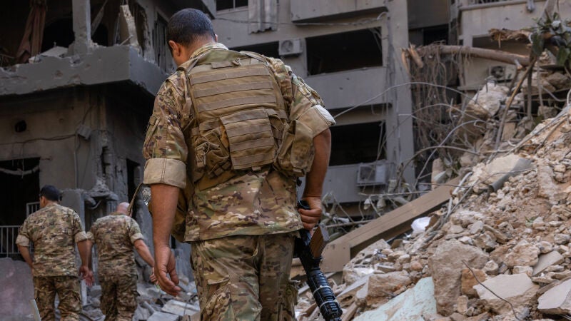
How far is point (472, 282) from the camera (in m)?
4.340
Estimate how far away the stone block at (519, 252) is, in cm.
436.7
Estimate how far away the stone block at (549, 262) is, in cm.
421.5
